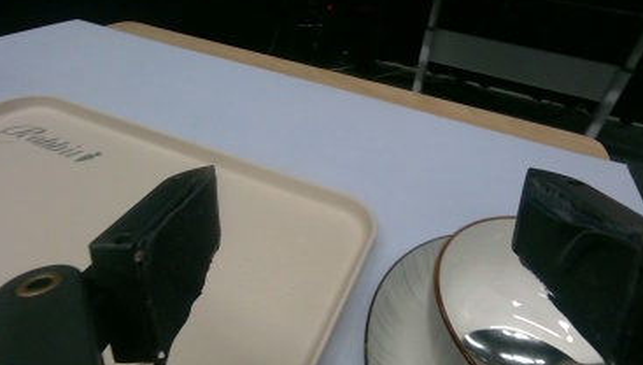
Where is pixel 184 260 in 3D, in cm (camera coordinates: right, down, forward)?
(-2.8, 1.6, 7.8)

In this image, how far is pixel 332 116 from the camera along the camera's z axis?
42.5 centimetres

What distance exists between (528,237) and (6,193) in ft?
1.13

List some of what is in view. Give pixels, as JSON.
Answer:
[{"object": "bowl", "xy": [493, 295]}]

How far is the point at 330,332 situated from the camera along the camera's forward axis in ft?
0.68

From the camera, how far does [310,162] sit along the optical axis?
352 millimetres

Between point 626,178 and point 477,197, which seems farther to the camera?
point 626,178

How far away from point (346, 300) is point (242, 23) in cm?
152.0

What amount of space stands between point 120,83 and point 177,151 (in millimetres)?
178

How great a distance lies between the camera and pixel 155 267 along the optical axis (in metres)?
0.07

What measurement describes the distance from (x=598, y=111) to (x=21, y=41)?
1806 millimetres

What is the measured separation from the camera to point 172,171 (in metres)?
0.32

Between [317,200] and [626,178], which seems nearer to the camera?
[317,200]

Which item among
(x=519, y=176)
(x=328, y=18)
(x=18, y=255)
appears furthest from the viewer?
(x=328, y=18)

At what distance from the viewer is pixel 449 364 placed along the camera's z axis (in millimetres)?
154

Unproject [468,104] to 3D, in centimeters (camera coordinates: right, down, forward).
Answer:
(74.4, -39.4, 189.5)

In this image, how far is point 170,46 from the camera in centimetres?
55.9

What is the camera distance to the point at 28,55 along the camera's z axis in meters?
0.49
